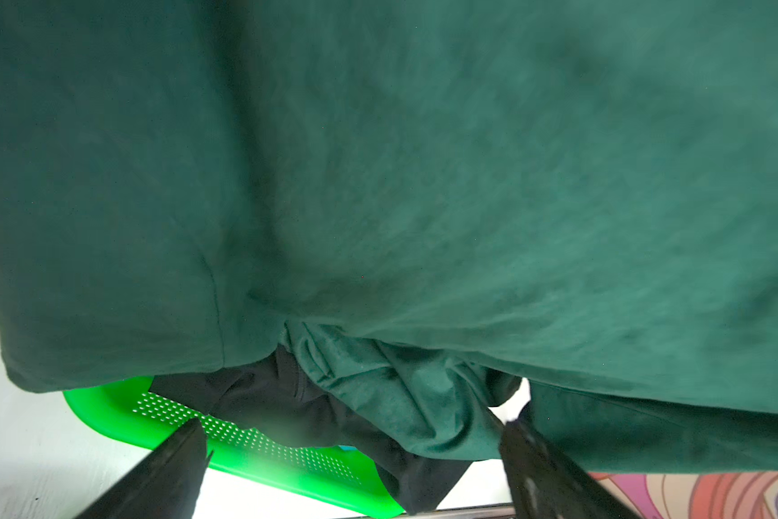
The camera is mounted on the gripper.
Question: Suppose you drive the end effector forward by 6 cm. Would you still come up short of the green basket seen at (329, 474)? Answer yes or no.
Answer: Yes.

Question: The green basket left of the gripper? Answer yes or no.
Answer: Yes.

